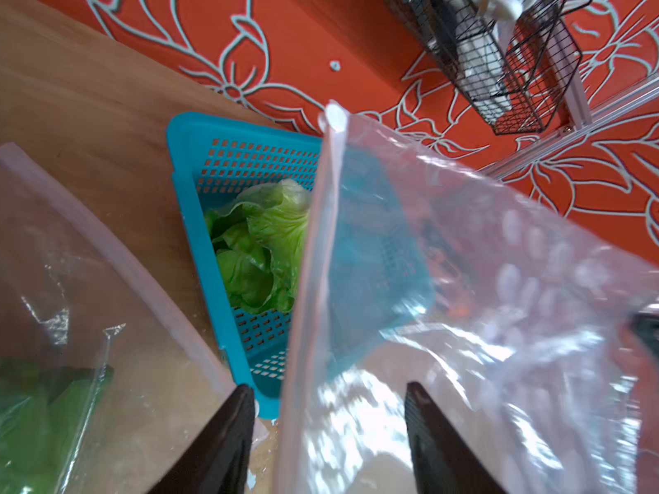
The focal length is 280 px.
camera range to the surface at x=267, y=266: 10.7 inches.
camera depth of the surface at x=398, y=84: 19.6 inches.
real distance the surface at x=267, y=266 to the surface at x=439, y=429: 8.6 inches.
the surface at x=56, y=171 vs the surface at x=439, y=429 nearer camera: The surface at x=439, y=429.
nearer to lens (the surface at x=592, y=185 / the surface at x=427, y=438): The surface at x=427, y=438.
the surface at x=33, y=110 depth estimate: 10.3 inches.
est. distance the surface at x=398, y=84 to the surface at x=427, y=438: 21.4 inches.
